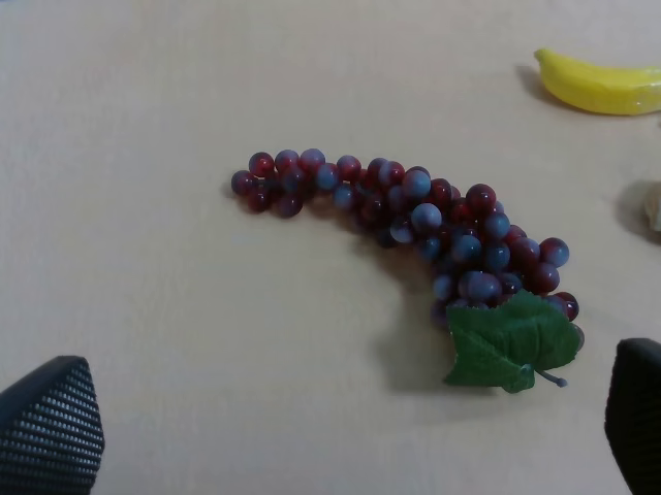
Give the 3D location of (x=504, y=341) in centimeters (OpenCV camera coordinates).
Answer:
(9.0, 4.9, 33.5)

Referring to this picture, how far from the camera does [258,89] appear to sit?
20.56 inches

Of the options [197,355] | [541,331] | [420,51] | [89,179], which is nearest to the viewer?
[541,331]

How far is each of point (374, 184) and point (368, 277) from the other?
66mm

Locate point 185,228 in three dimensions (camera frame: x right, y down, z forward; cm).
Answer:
(-10.4, -1.4, 44.4)

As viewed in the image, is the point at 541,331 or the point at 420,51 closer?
the point at 541,331

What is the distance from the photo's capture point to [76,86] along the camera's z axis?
0.524m

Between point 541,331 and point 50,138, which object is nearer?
point 541,331

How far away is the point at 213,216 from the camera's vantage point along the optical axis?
0.450 metres

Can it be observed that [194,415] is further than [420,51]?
No

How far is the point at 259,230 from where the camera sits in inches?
17.44

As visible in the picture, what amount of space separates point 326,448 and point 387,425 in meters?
0.037

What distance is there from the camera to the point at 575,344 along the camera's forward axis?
0.340 meters

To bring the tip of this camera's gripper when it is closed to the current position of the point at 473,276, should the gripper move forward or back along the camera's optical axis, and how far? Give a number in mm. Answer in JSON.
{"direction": "forward", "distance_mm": 248}

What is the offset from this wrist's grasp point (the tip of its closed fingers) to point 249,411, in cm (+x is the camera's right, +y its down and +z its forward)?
(-5.3, 6.8, 25.0)

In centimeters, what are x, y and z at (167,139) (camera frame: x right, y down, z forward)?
(-12.8, -8.5, 49.1)

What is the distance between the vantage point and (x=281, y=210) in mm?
449

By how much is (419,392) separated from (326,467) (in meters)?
0.070

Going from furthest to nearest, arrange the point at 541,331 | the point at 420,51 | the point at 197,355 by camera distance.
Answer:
the point at 420,51, the point at 197,355, the point at 541,331

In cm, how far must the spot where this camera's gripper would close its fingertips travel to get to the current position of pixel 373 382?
26.6

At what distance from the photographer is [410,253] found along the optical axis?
43.2 cm

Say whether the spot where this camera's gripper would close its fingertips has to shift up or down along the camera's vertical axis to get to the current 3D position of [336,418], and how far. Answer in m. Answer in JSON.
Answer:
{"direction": "down", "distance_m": 0.071}

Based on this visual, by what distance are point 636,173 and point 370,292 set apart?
224 mm

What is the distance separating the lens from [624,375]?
0.371 ft

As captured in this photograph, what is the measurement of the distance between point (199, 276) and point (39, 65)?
263 millimetres

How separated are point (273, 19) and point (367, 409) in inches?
14.61

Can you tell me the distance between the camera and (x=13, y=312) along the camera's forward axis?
0.408m
